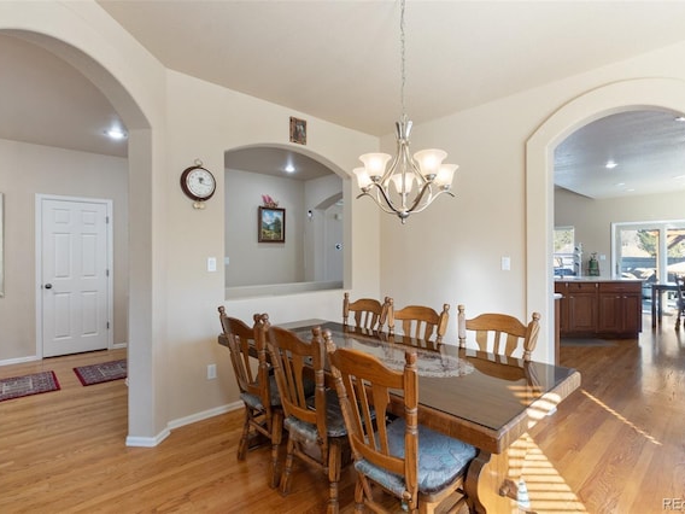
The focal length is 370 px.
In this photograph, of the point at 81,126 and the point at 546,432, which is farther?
the point at 81,126

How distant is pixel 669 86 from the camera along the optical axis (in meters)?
2.37

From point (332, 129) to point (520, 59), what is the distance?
1.93 metres

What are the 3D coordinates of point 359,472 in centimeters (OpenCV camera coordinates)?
(7, 90, 154)

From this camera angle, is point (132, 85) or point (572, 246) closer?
point (132, 85)

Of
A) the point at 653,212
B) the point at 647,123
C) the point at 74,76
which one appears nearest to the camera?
the point at 74,76

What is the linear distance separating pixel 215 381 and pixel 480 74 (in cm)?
326

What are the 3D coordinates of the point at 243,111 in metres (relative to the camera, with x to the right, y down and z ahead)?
(-0.87, -1.28, 3.26)

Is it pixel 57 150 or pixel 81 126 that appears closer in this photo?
pixel 81 126

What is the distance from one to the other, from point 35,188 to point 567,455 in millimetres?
6166

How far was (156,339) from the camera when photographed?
104 inches

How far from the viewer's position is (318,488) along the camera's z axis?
2.08 meters

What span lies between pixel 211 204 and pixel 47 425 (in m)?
2.12

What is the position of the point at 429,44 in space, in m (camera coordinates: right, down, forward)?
(0.58, -1.41, 2.43)

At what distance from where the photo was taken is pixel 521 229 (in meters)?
3.16

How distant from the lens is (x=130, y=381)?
104 inches

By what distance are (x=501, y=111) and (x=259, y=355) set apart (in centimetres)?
291

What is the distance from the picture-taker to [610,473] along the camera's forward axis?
2.12 m

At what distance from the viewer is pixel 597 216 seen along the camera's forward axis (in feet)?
27.4

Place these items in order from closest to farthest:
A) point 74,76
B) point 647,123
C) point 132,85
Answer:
point 132,85 → point 74,76 → point 647,123

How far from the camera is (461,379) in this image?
5.45 ft

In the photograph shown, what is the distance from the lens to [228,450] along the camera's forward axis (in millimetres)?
2508

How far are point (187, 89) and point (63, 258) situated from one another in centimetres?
340
